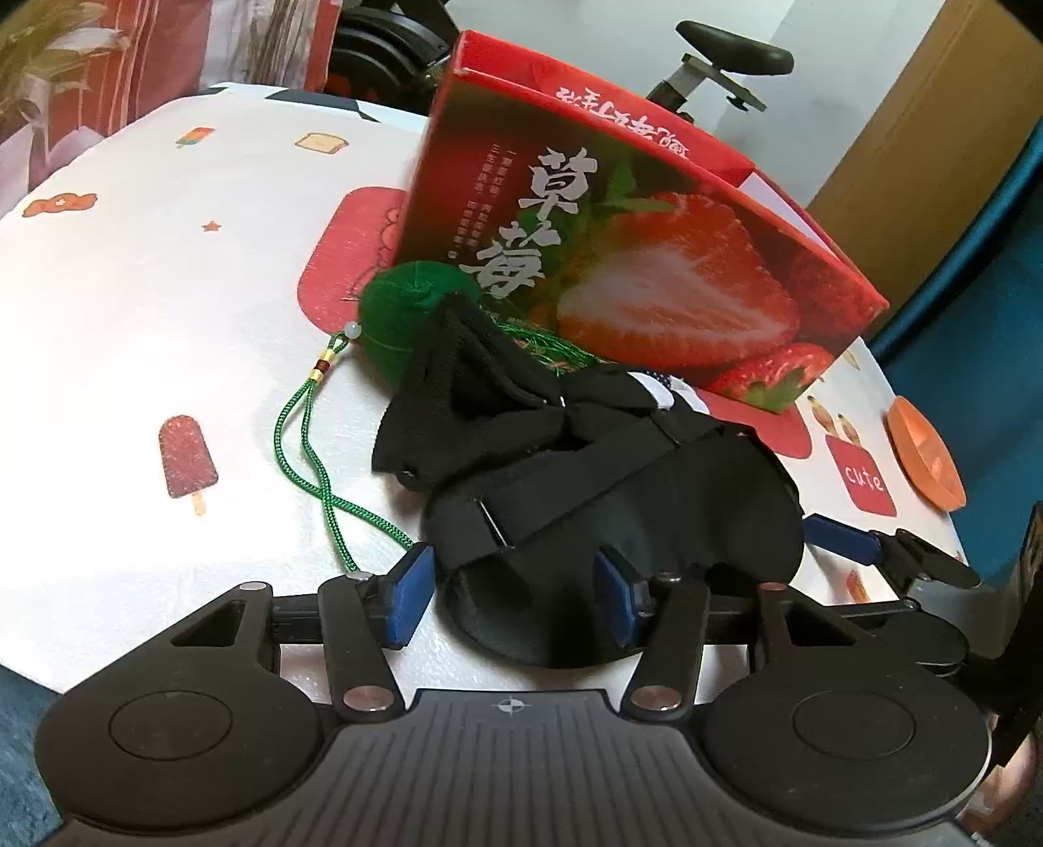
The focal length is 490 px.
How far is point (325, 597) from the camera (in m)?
0.09
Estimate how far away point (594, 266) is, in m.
0.23
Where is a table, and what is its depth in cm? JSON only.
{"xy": [163, 313], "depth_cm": 18.4}
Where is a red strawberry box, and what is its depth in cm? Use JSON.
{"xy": [625, 260], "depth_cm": 22.9}
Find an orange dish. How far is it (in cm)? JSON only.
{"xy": [925, 462], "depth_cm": 37.3}
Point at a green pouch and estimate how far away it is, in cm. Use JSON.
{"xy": [410, 313], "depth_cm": 17.8}
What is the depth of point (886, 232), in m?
0.63
